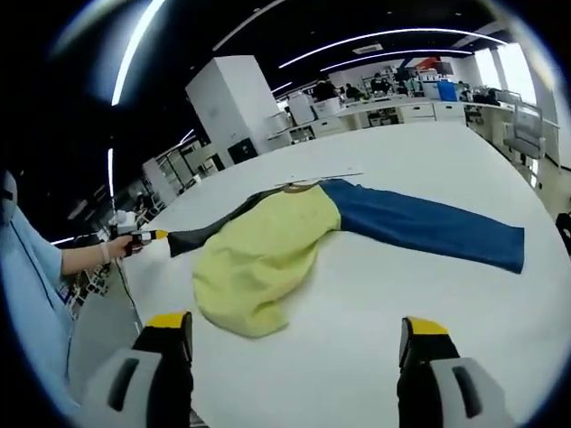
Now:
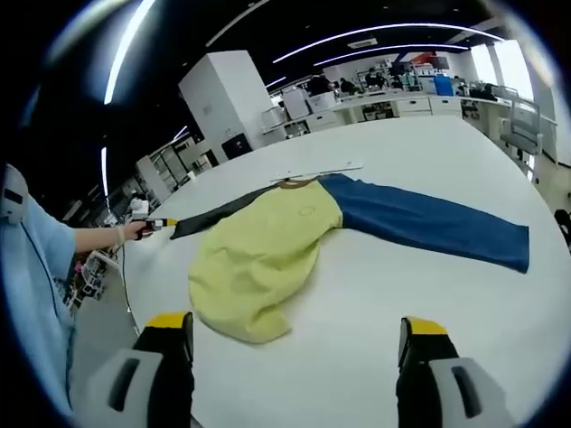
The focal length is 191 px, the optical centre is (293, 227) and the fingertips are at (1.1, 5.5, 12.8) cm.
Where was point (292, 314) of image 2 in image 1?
[290, 310]
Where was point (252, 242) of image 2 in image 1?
[254, 243]
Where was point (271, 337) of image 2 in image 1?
[269, 331]
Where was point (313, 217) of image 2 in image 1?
[312, 220]
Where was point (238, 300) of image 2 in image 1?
[239, 296]
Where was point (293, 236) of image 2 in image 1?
[293, 237]
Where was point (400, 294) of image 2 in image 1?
[397, 294]
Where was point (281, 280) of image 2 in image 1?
[280, 278]
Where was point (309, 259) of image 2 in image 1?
[307, 259]
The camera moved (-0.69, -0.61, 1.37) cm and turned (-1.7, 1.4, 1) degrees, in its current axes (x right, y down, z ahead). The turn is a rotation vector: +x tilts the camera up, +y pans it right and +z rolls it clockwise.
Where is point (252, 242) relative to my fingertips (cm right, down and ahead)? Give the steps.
Same point in image 1: (254, 243)
Lens distortion: small
With the camera's turn undone = (254, 243) rotated by (1.7, -1.4, -1) degrees = (249, 238)
Shift in y = 238 - 242 = -4 px, too small to triangulate
Depth by eye ≈ 32.9 cm
Right of the camera ≈ -7.2 cm
Down from the camera ≈ 2.7 cm
Offset = (right, down, depth) - fingertips = (-7.2, 2.7, 32.9) - (1.1, 5.5, 12.8) = (-8.3, -2.8, 20.1) cm
If I closed now, would that point be between the fingertips? no
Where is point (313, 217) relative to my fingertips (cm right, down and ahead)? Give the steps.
Same point in image 1: (312, 220)
Lens distortion: small
With the camera's turn undone = (312, 220) rotated by (1.7, -1.4, -1) degrees = (307, 214)
Shift in x = 307 - 313 = -6 px, too small to triangulate
Depth by eye ≈ 32.0 cm
Right of the camera = (x - centre x) * depth / focal length = (313 - 293) * 32.0 / 191 = 3.4 cm
Down from the camera = (y - centre y) * depth / focal length = (217 - 227) * 32.0 / 191 = -1.7 cm
Offset = (right, down, depth) - fingertips = (3.4, -1.7, 32.0) - (1.1, 5.5, 12.8) = (2.3, -7.2, 19.2) cm
If I closed now, would that point be between the fingertips? no
